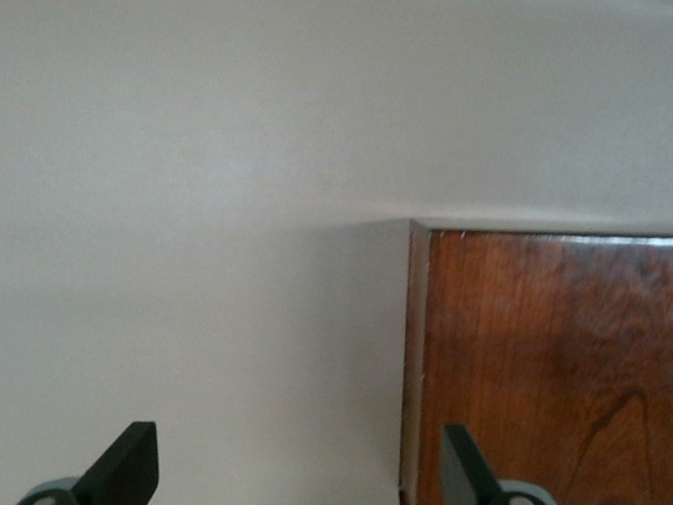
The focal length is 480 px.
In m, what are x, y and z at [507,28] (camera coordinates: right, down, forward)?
(0.187, -0.245, 0.534)

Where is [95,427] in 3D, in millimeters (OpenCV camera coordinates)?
(-322, 233, 628)

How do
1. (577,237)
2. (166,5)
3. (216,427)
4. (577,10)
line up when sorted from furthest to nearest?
(216,427) → (166,5) → (577,10) → (577,237)

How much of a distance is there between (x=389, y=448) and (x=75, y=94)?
581mm

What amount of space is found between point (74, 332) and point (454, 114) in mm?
544

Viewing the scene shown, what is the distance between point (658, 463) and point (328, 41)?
1.668ft

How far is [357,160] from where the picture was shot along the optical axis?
1.848 ft

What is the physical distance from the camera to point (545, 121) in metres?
0.541

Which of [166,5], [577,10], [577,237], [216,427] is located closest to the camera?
[577,237]

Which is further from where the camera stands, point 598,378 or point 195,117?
point 195,117

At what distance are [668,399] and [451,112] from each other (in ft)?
1.144

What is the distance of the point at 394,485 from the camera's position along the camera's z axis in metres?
0.601

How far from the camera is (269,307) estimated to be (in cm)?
59.1

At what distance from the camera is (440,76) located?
54.5 cm

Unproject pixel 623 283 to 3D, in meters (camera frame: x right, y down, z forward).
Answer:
(0.208, 0.023, 0.351)

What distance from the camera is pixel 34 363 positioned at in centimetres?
62.6

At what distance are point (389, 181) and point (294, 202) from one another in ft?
0.373

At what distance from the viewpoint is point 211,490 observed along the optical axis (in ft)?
2.048

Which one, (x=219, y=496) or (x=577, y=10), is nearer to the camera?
(x=577, y=10)

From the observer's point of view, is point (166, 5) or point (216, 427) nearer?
point (166, 5)

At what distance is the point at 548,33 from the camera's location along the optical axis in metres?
0.531

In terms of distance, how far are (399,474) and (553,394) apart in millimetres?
303

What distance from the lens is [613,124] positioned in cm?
53.6
